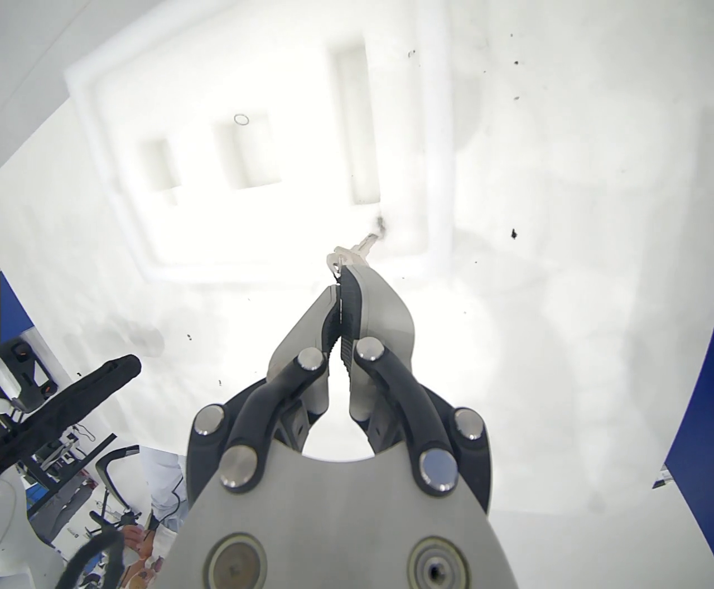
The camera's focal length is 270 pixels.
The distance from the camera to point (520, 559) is 35.9 cm.
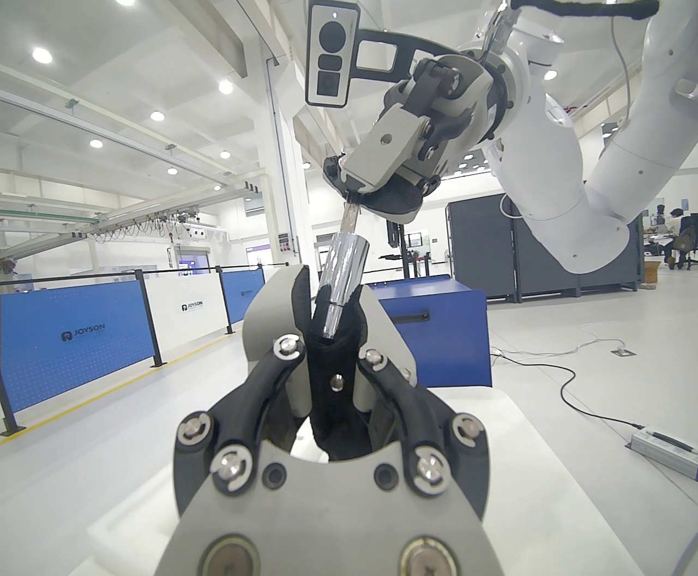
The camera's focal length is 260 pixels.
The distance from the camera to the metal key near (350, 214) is 13.3 cm.
